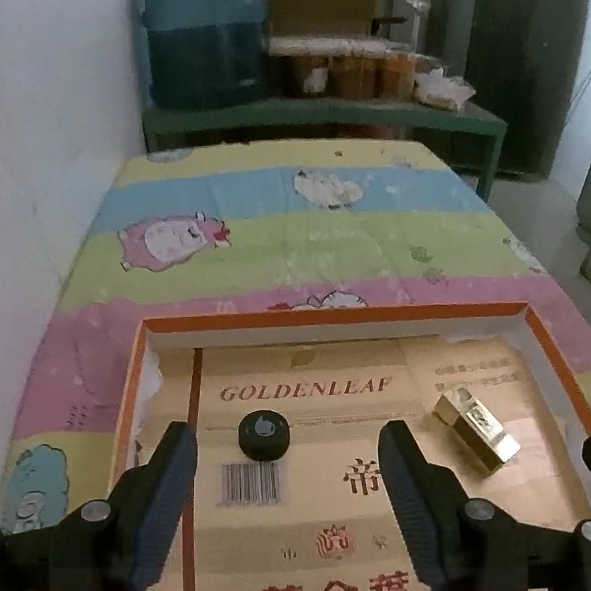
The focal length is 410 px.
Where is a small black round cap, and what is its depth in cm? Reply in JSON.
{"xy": [264, 435], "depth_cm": 22.6}
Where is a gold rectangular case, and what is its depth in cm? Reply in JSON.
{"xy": [476, 435], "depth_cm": 22.4}
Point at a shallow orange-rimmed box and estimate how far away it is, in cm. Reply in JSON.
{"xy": [544, 341], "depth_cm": 27.4}
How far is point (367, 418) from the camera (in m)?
0.253
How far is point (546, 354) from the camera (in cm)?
27.0
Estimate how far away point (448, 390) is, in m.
0.269
